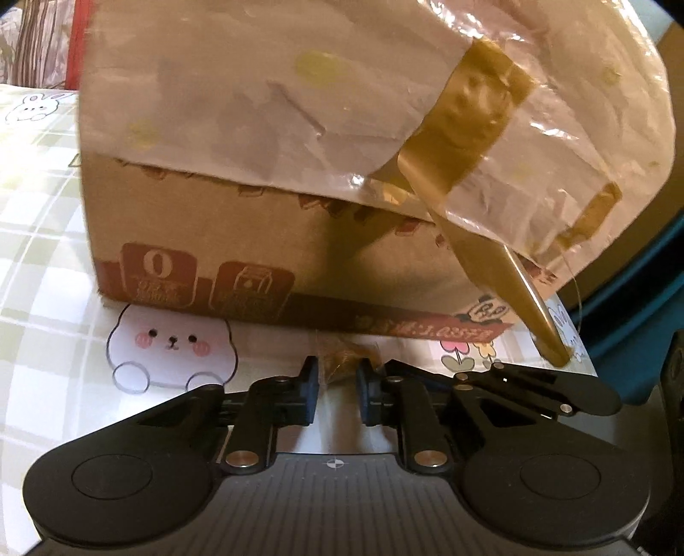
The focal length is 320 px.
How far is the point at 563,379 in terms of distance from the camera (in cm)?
14.2

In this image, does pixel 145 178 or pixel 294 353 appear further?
pixel 294 353

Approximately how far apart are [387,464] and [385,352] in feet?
0.41

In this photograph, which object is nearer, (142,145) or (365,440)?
(142,145)

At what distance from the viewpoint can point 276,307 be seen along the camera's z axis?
14.3cm

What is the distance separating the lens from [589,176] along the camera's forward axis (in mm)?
94

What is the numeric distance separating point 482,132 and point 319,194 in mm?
53

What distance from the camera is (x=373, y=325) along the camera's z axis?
0.17 metres

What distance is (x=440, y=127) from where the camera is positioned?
0.08m

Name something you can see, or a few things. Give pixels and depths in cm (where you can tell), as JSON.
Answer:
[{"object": "tablecloth", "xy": [47, 239]}, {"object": "brown cardboard box", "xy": [240, 239], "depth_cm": 10.4}, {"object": "clear wrapper", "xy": [342, 363]}, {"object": "loose tape strip", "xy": [513, 286]}]

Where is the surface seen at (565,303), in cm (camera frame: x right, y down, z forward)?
(60.9, 3.6, 68.9)

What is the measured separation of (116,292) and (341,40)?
0.421 feet

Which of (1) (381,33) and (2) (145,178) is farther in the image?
(2) (145,178)

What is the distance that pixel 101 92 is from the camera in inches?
2.06

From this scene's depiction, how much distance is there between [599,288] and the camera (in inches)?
24.42

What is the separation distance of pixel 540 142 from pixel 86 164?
5.62 inches

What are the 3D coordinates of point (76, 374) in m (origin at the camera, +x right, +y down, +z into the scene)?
(-0.114, 0.037, 0.101)

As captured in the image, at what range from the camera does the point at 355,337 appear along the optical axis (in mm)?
179
